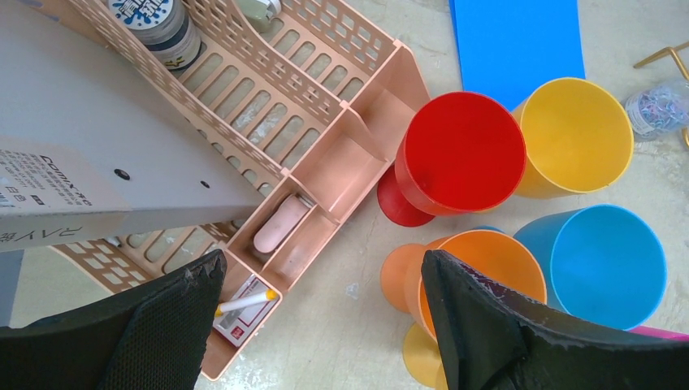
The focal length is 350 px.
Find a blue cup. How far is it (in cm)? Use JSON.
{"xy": [594, 247], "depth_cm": 27.0}
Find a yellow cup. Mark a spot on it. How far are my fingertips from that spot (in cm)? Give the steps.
Where the fingertips would meet: pixel (331, 257), depth ~ 14.8 cm
Yellow cup: pixel (573, 119), depth ~ 27.7 cm
Ahead = object depth - fingertip depth = 27.7 - 14.8 = 12.9 cm
Right of the fingertips ~ 18.6 cm
Down from the fingertips ~ -8.8 cm
Distance = sqrt(ahead**2 + right**2 + down**2) = sqrt(12.9**2 + 18.6**2 + (-8.8)**2) = 24.3 cm
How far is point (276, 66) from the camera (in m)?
0.341
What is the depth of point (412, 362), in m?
0.364
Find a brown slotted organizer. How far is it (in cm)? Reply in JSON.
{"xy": [302, 97], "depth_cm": 36.3}
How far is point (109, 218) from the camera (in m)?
0.148
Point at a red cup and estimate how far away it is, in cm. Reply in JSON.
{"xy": [455, 172], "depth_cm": 29.6}
